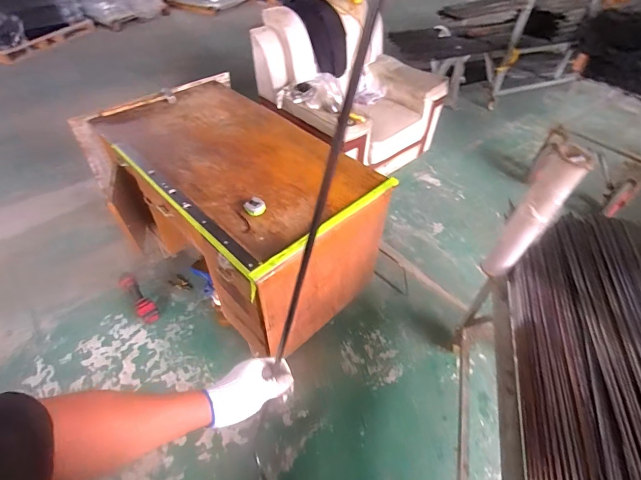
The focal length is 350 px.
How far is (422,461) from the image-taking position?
1.341 m

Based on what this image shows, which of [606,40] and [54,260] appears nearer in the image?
[606,40]

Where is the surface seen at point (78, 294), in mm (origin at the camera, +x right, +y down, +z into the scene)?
(-1218, 273, 1762)

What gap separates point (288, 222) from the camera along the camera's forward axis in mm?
1143

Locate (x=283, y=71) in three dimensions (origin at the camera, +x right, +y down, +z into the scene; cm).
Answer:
(-25.6, -116.6, 242.0)

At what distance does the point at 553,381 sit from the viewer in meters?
1.020

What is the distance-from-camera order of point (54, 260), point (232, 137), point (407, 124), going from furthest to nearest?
point (407, 124) → point (54, 260) → point (232, 137)

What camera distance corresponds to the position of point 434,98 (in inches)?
98.47

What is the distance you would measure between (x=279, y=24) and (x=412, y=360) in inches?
88.91

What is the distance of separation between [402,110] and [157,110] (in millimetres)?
1679

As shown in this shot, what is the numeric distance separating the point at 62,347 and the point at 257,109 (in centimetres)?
145.4

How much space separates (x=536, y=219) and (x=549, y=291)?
0.909 feet

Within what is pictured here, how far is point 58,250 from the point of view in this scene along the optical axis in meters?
2.128

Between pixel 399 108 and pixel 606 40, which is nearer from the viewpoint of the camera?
pixel 606 40

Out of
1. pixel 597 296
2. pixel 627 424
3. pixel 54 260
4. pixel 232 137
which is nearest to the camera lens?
pixel 627 424

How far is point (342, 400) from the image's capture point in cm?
150.7

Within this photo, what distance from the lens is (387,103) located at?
262.2 cm

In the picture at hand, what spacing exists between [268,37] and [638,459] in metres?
2.566

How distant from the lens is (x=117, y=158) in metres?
1.616

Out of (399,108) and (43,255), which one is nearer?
(43,255)

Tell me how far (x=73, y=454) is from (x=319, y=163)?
1.186m

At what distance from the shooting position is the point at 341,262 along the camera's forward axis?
1.353m

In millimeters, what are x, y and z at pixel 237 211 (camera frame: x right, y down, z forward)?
(-276, -96, 1168)
